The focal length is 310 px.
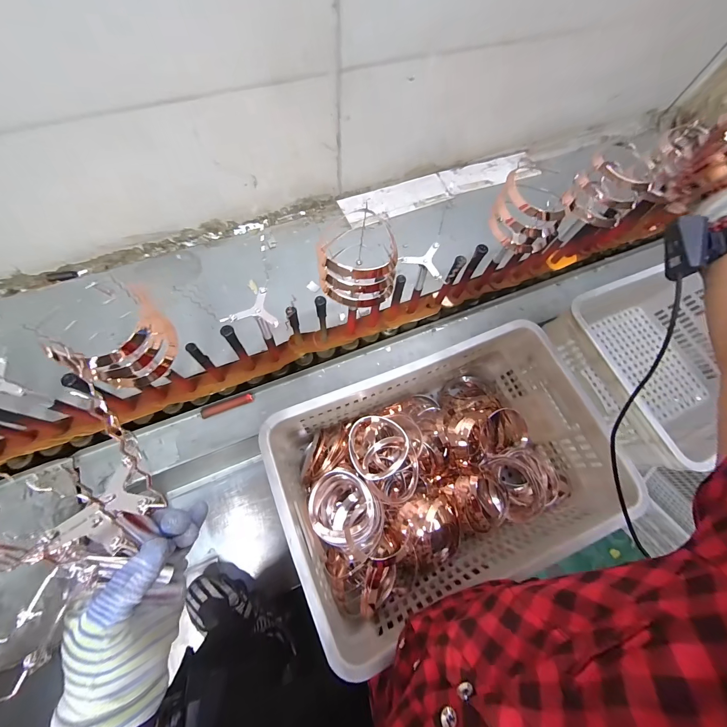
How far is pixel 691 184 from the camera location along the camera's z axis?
37.1 centimetres

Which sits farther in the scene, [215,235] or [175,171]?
[215,235]

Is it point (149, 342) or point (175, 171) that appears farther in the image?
point (175, 171)

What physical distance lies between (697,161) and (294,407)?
60.1 cm

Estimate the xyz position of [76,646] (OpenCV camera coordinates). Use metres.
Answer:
(-0.192, 0.190, 0.210)

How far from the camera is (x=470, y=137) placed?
32.26 inches

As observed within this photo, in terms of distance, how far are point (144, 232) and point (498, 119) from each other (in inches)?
36.04

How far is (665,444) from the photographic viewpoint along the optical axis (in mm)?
528

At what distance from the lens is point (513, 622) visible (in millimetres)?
251

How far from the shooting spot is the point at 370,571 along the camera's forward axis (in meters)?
0.476

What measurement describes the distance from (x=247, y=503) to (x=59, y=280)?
64.7 cm

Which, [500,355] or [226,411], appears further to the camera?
[500,355]

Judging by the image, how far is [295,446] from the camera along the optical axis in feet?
2.355

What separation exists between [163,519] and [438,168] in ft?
3.169

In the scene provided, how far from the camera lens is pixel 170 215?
2.241 feet

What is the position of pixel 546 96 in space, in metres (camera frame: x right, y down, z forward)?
(0.512, -0.744, 0.873)

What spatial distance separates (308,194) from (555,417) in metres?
0.741

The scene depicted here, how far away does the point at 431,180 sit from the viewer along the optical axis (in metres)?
0.861

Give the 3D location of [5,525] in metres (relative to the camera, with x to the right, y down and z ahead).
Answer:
(-0.592, 0.268, 0.517)

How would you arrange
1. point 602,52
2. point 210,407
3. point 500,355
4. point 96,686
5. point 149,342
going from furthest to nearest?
point 602,52, point 500,355, point 210,407, point 149,342, point 96,686

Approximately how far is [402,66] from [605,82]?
0.726m

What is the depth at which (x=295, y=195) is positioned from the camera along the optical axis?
29.73 inches

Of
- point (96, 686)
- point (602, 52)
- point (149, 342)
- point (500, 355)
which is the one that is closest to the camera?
point (96, 686)
